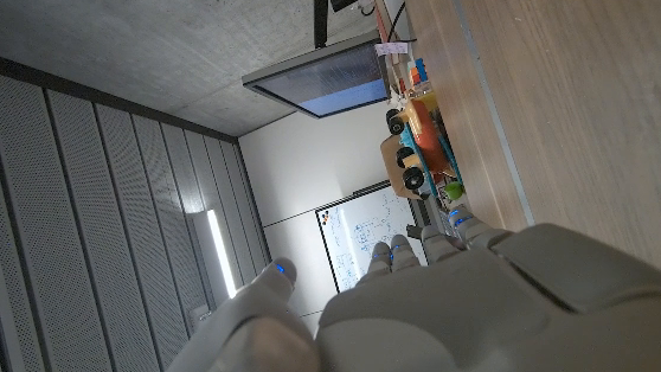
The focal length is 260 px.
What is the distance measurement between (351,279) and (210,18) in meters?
1.755

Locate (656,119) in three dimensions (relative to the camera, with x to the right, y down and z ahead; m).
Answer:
(0.165, -0.031, 0.124)

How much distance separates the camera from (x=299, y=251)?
7.962 feet

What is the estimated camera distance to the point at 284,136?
2.547 m

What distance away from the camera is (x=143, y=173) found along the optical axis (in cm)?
165.7

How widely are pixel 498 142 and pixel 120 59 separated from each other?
5.759ft

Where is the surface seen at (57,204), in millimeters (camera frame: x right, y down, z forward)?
(-1182, 79, 1222)

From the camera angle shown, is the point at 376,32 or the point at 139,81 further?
the point at 139,81

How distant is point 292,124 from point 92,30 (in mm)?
1455

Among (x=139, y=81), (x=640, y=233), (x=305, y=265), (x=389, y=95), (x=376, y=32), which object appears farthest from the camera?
(x=305, y=265)

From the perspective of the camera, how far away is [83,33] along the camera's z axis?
1.246 metres

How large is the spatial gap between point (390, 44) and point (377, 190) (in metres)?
1.479

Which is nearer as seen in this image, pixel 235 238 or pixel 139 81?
pixel 139 81

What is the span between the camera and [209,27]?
1.401 metres

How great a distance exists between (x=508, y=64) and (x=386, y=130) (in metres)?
2.038

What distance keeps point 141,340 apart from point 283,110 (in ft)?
6.013

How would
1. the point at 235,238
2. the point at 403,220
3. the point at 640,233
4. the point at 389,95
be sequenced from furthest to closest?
1. the point at 235,238
2. the point at 403,220
3. the point at 389,95
4. the point at 640,233

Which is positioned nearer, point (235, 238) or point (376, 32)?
point (376, 32)

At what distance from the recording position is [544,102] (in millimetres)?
208

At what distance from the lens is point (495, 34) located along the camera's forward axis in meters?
0.256

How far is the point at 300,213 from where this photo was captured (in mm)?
2443

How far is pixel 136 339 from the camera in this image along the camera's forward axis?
4.237 ft

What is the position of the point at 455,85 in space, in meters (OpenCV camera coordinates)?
(0.203, -0.147, 0.420)
